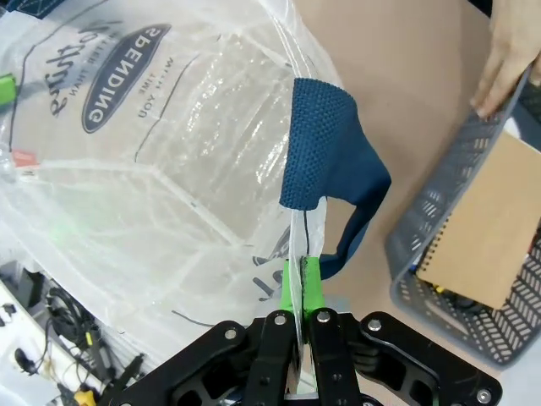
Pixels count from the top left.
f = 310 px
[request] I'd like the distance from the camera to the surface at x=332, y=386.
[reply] roughly 2.8 in
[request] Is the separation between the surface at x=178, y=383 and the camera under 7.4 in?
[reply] yes
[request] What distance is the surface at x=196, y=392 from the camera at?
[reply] roughly 3.4 in
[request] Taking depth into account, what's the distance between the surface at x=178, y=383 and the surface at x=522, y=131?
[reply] roughly 18.4 in
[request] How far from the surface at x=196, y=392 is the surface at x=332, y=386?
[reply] roughly 1.8 in
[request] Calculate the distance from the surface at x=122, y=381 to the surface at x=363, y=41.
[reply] roughly 28.9 in
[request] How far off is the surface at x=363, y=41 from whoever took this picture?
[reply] roughly 13.1 in
